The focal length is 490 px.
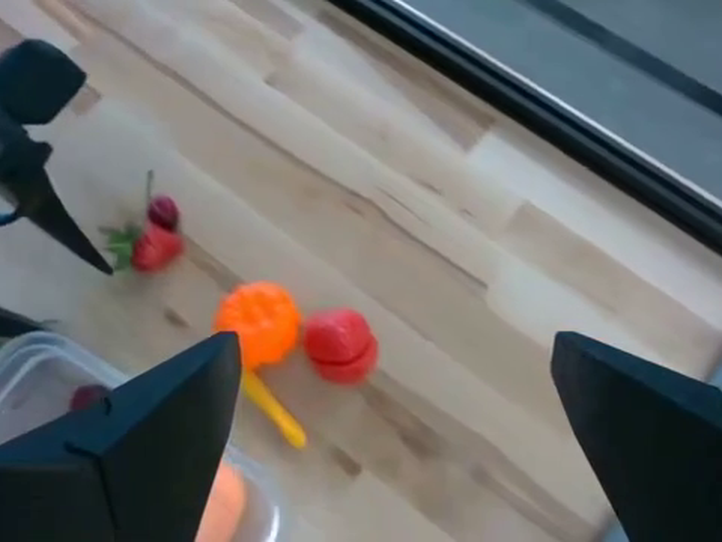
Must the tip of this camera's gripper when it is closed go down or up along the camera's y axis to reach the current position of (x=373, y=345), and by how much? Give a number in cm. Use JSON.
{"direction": "down", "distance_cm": 2.7}

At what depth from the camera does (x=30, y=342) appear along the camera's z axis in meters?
0.302

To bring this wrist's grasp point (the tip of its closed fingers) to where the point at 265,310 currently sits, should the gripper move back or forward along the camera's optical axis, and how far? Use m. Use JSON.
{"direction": "forward", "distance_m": 0.182}

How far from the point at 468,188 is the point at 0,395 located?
33.7cm

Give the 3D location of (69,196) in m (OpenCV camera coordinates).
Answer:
(-0.206, -0.053, 0.348)

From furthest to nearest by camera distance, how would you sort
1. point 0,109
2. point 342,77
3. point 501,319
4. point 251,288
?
point 342,77, point 501,319, point 251,288, point 0,109

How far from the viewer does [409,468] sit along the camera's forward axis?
30.0cm

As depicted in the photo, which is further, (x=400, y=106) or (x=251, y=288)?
(x=400, y=106)

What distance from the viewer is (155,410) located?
0.226ft

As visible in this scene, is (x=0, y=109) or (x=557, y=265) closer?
(x=0, y=109)

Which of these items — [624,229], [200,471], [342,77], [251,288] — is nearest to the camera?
[200,471]

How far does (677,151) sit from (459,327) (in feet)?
4.572

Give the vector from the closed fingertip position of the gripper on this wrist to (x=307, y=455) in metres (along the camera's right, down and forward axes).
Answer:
(-0.044, 0.094, 0.191)

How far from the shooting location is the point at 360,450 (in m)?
0.302

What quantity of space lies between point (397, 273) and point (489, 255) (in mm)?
67

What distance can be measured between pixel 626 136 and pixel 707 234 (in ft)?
3.943

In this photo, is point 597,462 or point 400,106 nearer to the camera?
point 597,462

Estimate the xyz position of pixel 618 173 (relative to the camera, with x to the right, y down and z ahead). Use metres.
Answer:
(0.192, -0.072, 0.361)

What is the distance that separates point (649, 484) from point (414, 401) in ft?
0.786

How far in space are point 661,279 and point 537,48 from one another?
4.475 ft

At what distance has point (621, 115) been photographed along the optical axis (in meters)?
1.408

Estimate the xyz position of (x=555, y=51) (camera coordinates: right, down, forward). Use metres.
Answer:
(0.596, -0.669, 1.483)

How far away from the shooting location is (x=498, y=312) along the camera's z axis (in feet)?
1.096

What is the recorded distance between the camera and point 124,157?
360 millimetres

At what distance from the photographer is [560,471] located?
0.303 meters

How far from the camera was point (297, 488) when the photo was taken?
294 mm

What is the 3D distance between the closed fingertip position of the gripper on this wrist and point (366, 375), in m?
0.189
